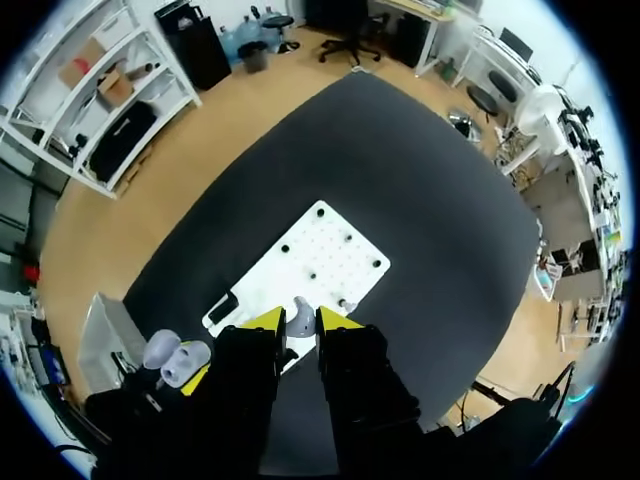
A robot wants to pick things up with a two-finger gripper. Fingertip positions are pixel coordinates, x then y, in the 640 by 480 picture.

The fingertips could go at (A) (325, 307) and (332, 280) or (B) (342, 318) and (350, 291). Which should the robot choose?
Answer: B

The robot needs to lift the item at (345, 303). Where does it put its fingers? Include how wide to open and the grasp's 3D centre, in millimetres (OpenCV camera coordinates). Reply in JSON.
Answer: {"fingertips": [[341, 315], [351, 294]], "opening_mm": 36, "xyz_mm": [58, 108, 302]}

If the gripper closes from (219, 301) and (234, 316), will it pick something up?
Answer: Yes

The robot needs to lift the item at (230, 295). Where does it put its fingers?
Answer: [[218, 298], [237, 317]]

